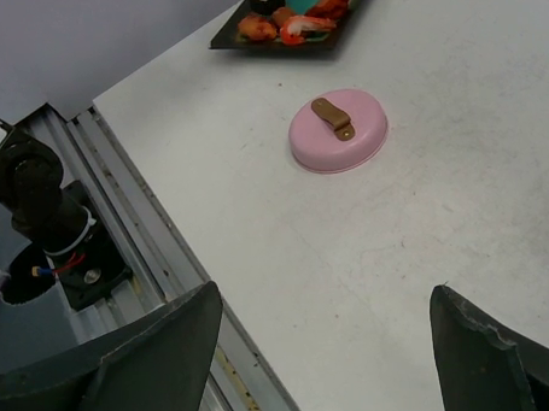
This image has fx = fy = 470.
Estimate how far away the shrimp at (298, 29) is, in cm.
61.0
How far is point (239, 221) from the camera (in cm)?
49.5
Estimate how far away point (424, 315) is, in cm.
38.1
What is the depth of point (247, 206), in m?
0.503
